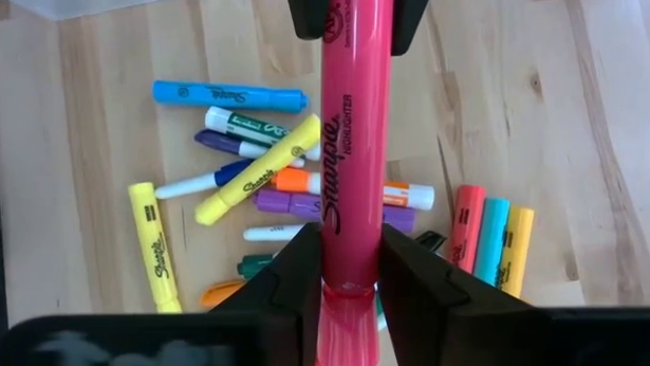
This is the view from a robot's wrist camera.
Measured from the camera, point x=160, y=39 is 284 mm away.
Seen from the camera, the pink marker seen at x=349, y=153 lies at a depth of 85 mm.
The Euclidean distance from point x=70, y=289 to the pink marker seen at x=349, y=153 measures 297 mm.
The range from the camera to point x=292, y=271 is 73 mm.
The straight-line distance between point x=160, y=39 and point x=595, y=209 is 373 mm.
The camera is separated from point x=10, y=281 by 274 mm.
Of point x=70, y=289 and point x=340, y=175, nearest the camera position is point x=340, y=175.
